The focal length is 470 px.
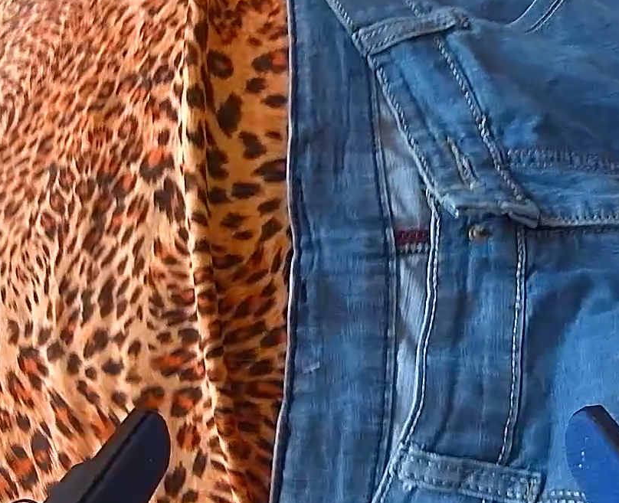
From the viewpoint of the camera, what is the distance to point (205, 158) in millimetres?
196

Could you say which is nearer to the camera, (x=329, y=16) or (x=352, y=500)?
(x=352, y=500)

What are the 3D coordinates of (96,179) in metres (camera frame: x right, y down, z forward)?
(-0.101, -0.034, 0.204)

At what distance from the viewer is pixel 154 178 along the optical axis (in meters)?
0.199

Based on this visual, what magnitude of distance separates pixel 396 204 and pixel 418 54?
0.076 m

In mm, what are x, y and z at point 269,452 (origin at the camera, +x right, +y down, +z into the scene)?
(-16, 73, 162)

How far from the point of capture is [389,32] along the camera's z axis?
0.206 metres

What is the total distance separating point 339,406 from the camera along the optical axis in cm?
16.2

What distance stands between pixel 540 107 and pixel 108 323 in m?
0.209

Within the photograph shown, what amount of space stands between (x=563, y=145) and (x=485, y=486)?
0.477 ft

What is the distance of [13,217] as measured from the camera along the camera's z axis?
0.202 metres

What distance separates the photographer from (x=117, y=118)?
213mm

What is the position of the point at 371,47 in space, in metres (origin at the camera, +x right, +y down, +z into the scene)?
(0.027, -0.096, 0.205)

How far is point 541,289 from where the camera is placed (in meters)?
0.164

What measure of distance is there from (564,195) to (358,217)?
0.087 metres

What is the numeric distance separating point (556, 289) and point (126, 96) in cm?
21.6

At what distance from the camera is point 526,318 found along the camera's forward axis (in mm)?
161

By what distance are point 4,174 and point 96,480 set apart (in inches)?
7.81

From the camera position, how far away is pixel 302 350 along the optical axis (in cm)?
17.1
